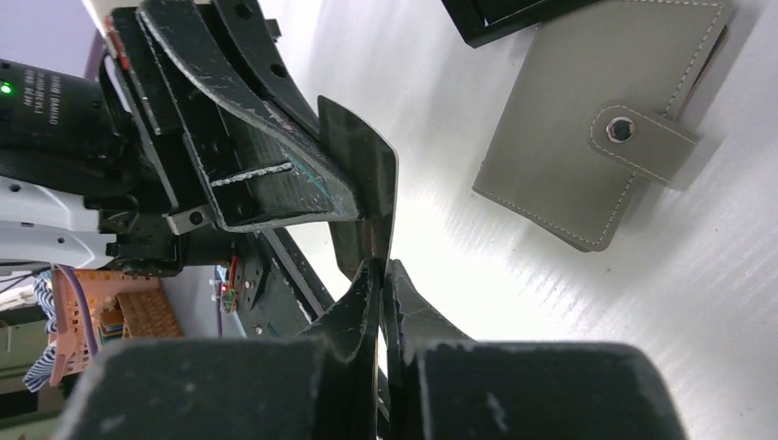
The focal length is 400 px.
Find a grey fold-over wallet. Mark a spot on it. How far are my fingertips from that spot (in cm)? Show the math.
Where the fingertips would meet: pixel (382, 266), depth ≈ 15.0 cm
Grey fold-over wallet: pixel (590, 139), depth ≈ 15.1 cm
Forward = object depth − fingertip depth = 15.1 − 15.0 = 0.1 cm
Right of the fingertips ≈ 8.0 cm
Down from the fingertips ≈ -4.8 cm
Total distance = √(forward² + right² + down²) = √(0.1² + 8.0² + (-4.8)²) = 9.3 cm
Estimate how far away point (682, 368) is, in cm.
15.8
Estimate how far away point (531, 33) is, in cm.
21.3
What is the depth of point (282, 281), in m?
0.417
